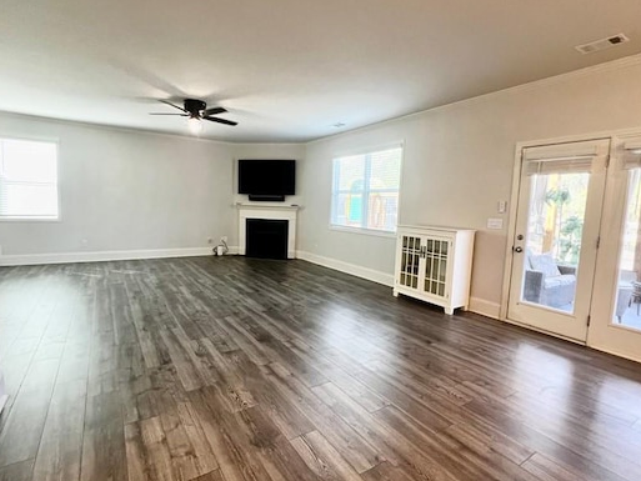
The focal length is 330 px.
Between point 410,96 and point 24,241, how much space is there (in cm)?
688

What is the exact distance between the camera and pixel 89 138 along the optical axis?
6162 millimetres

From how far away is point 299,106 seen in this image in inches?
183

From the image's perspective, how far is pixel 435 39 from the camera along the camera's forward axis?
2.70m

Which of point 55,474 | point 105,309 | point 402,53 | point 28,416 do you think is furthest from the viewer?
point 105,309

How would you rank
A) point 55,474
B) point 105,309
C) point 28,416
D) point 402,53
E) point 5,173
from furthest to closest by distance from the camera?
1. point 5,173
2. point 105,309
3. point 402,53
4. point 28,416
5. point 55,474

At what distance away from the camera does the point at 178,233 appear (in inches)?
288

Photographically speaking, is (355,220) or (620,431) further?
(355,220)

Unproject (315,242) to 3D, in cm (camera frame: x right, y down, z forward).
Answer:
(-13, 4, 731)

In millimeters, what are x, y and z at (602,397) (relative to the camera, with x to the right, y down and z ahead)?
(1987, 1108, 2471)

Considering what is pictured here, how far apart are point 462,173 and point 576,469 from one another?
3395mm

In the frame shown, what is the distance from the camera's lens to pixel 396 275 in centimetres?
493

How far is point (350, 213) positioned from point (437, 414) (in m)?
4.61

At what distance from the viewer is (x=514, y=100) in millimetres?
3833

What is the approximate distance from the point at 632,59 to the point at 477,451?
11.4 ft

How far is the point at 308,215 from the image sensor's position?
24.5 feet

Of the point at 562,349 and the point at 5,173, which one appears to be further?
the point at 5,173

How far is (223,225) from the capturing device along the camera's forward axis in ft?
25.7

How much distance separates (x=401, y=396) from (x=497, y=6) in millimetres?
2713

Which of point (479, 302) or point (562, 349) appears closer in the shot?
point (562, 349)

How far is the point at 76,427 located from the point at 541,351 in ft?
12.2

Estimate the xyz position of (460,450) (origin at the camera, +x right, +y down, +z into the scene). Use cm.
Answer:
(75, 113, 187)

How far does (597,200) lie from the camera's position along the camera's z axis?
3289mm
